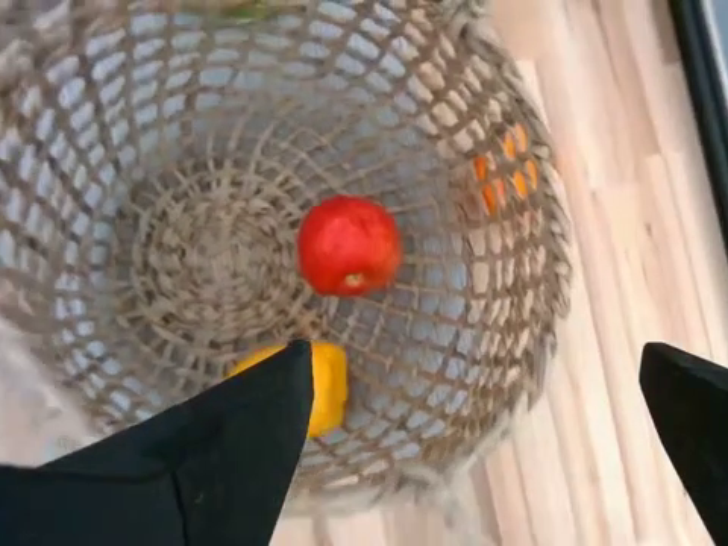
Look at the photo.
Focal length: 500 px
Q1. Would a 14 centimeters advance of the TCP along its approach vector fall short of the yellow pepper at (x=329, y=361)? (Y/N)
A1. Y

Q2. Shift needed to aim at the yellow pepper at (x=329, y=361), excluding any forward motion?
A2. 9.1 centimeters left, 13.1 centimeters down

